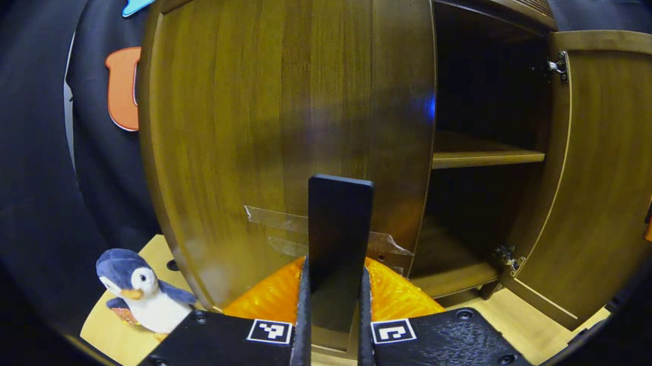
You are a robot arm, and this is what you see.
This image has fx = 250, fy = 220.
I'm trying to figure out if the spot at column 384, row 320 or the spot at column 479, row 158 is closer to the camera. Which? Answer in a sentence.
Answer:
The spot at column 384, row 320 is nearer.
Depth of the spot at column 187, row 152 from the viewer? Report lengths in m. Tell me briefly.
Answer:
Around 0.200 m.
From where this photo was taken, how far away is the spot at column 318, row 255? Report lengths in m. Tell me briefly.
Answer:
Approximately 0.116 m.
